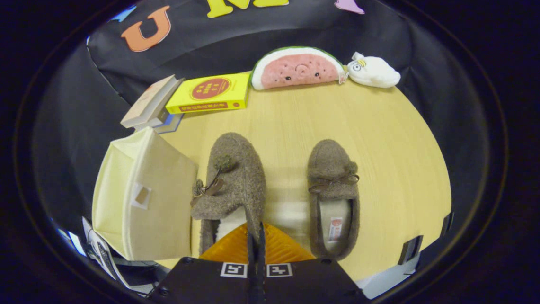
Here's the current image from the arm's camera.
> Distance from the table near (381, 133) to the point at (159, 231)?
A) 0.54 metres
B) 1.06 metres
A
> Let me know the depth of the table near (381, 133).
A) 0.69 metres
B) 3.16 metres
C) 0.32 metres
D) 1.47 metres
C
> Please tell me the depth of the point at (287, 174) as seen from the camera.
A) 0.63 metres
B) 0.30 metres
B
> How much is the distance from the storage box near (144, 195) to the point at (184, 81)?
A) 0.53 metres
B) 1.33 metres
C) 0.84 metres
A
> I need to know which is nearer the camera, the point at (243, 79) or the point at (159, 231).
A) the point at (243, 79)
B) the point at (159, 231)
B
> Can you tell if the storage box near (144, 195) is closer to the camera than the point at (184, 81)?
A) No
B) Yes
B
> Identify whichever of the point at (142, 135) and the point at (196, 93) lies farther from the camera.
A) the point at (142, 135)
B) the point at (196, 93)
B
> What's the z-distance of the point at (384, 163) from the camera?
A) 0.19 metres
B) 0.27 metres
B
